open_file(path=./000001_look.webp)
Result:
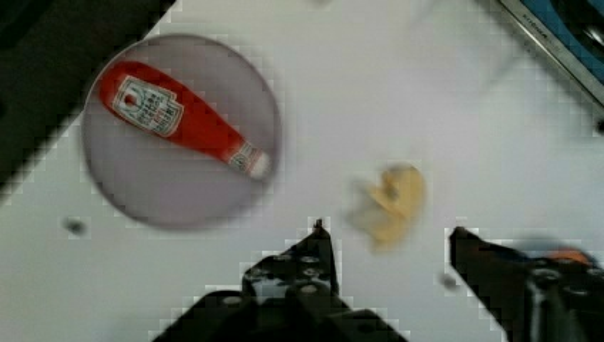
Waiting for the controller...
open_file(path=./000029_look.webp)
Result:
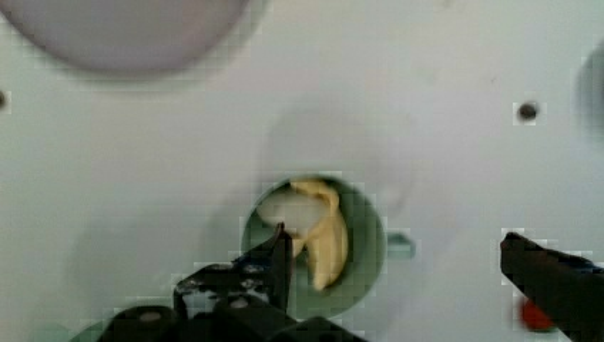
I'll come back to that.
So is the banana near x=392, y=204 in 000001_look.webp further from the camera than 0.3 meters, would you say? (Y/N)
Y

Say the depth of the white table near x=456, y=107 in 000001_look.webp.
The white table near x=456, y=107 in 000001_look.webp appears at a camera distance of 0.571 meters.

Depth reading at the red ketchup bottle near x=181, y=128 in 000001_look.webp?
The scene depth at the red ketchup bottle near x=181, y=128 in 000001_look.webp is 0.522 meters.

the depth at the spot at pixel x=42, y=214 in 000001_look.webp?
The estimated depth of the spot at pixel x=42, y=214 in 000001_look.webp from the camera is 0.559 meters.

